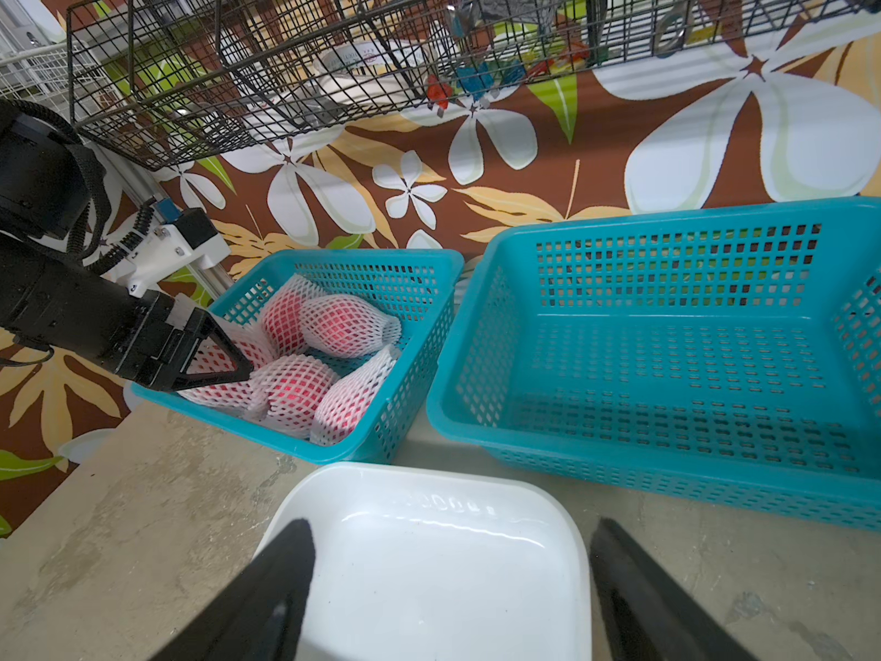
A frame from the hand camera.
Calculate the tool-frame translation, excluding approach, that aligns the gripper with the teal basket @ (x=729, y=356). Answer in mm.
Right 268mm and down 95mm
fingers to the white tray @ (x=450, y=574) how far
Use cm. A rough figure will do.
24cm
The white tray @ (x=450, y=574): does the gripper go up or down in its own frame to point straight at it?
Down
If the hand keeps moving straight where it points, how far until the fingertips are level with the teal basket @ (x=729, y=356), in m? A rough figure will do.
0.25m
